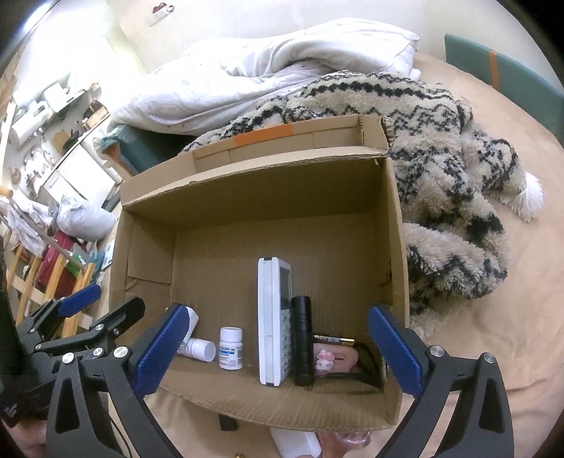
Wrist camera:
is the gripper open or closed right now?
it's open, with its two fingers spread apart.
which one is more distant the point near column 333, row 340 or point column 249, row 323
point column 249, row 323
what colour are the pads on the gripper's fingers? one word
blue
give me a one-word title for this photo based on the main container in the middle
box
